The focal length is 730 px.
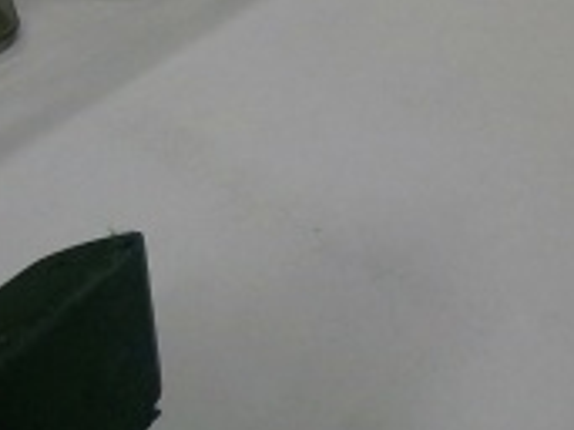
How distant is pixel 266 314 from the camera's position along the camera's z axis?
0.149 m

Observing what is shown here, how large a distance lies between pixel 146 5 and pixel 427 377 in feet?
0.460

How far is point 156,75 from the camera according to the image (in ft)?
0.654

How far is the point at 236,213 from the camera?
167 millimetres

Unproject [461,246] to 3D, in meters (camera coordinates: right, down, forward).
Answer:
(0.039, 0.007, 0.159)

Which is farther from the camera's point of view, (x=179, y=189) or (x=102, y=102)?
(x=102, y=102)

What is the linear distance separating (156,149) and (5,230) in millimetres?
36

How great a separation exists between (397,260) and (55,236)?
0.071 meters

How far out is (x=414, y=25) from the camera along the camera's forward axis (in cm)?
21.6

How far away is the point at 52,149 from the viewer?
18.1 cm

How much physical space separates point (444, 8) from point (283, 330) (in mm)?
126

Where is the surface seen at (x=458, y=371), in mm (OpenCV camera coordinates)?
(33, 31, 138)

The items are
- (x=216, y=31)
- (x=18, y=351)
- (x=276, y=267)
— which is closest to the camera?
(x=18, y=351)

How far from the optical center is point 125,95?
0.636ft

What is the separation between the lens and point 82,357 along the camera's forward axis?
7.8cm

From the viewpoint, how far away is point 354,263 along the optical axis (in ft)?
0.514

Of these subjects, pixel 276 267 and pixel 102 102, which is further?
pixel 102 102

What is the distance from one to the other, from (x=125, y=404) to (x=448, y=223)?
0.096 metres

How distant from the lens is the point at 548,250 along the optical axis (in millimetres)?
158

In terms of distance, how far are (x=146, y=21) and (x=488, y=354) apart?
0.135 m

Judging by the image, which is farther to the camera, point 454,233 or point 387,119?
point 387,119

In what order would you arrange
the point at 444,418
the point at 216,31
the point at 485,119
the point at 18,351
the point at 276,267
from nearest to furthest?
the point at 18,351, the point at 444,418, the point at 276,267, the point at 485,119, the point at 216,31

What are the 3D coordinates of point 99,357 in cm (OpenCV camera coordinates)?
(-1.9, 1.5, 8.1)
